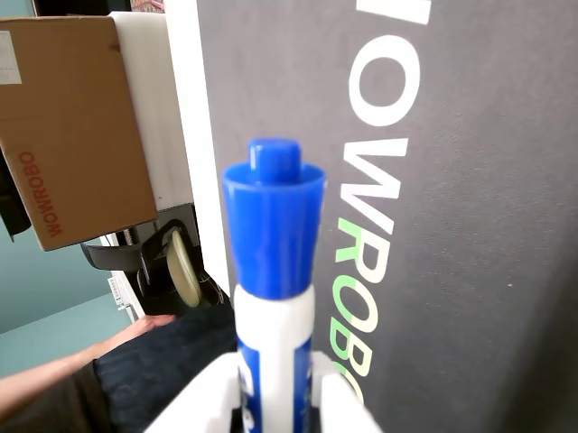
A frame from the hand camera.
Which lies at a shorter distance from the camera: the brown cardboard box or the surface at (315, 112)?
the surface at (315, 112)
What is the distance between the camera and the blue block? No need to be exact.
not in frame
